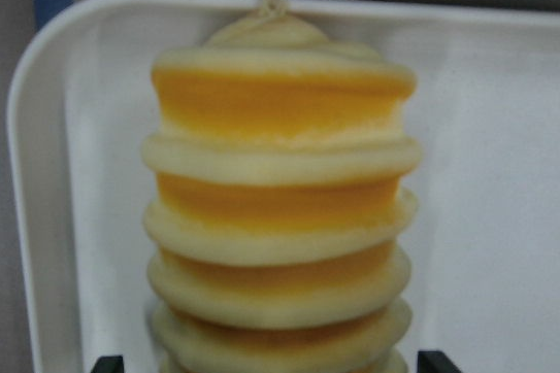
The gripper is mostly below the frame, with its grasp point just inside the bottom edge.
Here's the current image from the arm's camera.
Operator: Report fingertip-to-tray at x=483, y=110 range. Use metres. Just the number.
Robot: 0.10
